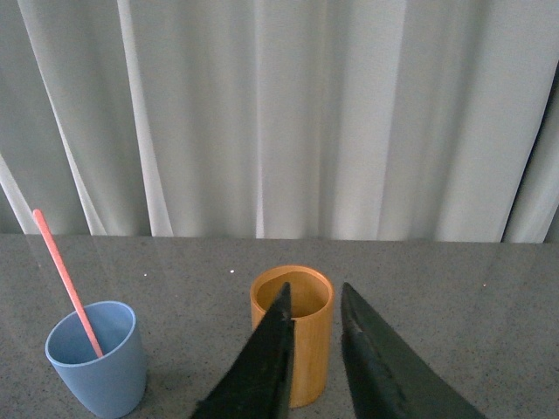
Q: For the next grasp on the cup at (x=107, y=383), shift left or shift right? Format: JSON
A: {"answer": "left"}
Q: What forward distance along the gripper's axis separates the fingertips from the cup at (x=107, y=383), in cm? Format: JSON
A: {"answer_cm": 11.9}
